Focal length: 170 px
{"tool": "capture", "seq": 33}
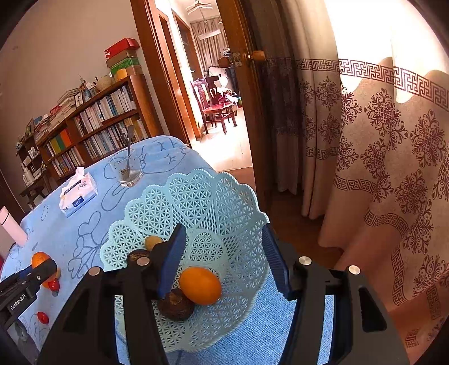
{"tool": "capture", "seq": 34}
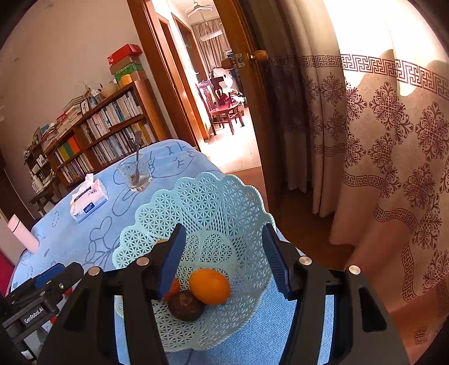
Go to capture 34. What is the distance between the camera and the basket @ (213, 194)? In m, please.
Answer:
0.229
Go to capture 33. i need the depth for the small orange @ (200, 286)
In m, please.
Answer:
0.137
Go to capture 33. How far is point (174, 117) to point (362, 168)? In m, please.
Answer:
1.312
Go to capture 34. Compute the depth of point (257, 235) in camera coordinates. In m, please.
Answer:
0.169
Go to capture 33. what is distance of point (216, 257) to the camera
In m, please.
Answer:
0.186
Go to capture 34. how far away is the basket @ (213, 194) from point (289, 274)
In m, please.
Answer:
0.168
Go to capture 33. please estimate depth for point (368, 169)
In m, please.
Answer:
0.437
